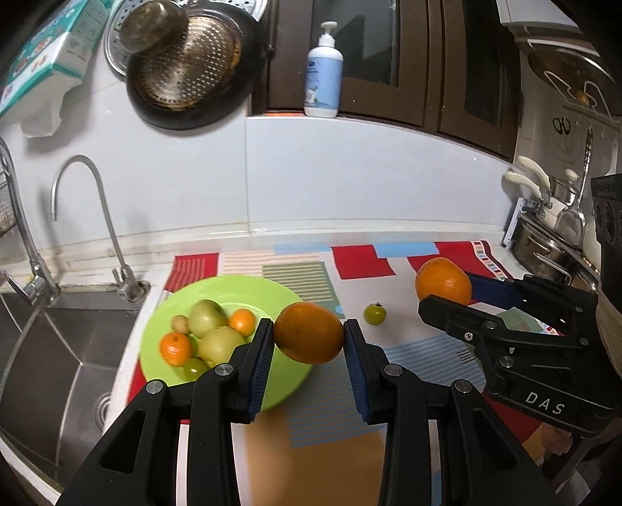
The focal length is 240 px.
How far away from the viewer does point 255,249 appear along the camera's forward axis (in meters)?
0.439

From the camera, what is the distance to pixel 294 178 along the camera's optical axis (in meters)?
0.394

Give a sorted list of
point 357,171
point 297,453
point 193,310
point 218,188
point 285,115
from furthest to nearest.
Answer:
1. point 357,171
2. point 218,188
3. point 285,115
4. point 193,310
5. point 297,453

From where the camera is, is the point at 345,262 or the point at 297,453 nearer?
the point at 297,453

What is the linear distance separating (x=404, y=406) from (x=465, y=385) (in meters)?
0.026

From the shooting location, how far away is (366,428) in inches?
7.55

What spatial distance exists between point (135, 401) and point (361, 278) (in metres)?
0.380

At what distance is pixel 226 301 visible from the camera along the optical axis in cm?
32.7

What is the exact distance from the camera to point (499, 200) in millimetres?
499

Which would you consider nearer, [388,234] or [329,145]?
[329,145]

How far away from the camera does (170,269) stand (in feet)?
1.248

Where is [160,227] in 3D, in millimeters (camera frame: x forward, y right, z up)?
(389, -282, 70)

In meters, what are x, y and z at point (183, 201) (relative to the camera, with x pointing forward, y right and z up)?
(0.374, -0.222, 0.112)

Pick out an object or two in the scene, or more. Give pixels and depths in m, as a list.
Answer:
- smooth orange [309,333]: 0.109 m

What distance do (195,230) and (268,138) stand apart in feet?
0.696

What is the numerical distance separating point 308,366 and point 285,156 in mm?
319

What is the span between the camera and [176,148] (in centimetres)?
31.8

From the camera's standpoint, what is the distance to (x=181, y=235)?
40.5 cm
